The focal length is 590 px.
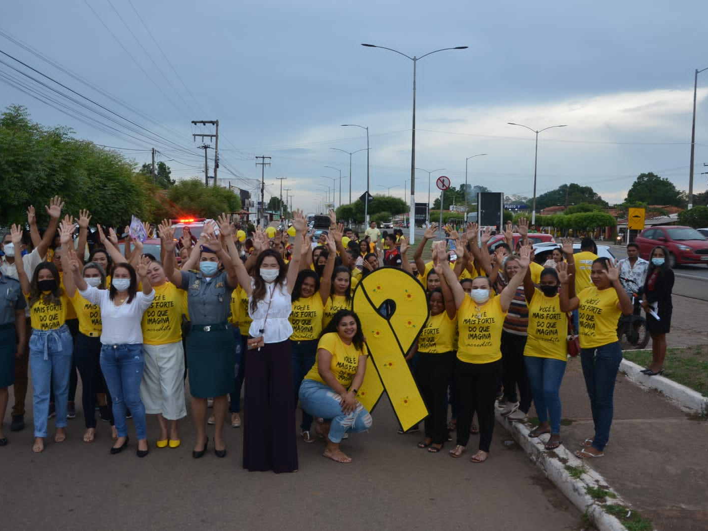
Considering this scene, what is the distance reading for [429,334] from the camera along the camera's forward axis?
559 centimetres

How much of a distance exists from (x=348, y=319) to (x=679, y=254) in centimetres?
2338

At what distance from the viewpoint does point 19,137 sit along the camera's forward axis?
12854 mm

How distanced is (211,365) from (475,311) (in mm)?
2393

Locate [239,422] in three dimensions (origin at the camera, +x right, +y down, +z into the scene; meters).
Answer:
(-1.20, 1.66, 6.23)

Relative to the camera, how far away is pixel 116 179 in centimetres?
2254

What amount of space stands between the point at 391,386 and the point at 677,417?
3115 mm

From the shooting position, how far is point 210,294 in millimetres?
5241

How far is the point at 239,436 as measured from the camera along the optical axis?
5845 mm

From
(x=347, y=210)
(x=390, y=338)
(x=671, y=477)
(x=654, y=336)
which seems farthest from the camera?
(x=347, y=210)

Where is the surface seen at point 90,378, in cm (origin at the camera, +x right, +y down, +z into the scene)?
(-253, 108, 563)

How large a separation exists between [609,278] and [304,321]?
276 centimetres

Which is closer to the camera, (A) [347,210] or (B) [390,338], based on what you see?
(B) [390,338]

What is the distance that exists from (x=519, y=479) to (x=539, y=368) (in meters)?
1.00

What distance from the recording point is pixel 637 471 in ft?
15.9

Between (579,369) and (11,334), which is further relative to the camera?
(579,369)

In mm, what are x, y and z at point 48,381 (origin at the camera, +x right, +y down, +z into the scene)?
(-2819, 1069, 5425)

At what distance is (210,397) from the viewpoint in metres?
5.33

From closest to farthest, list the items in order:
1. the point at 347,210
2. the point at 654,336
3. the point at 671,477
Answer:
the point at 671,477 → the point at 654,336 → the point at 347,210

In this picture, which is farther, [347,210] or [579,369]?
[347,210]

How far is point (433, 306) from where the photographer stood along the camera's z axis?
5.65 m

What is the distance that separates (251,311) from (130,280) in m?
1.14

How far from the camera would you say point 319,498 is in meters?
4.52
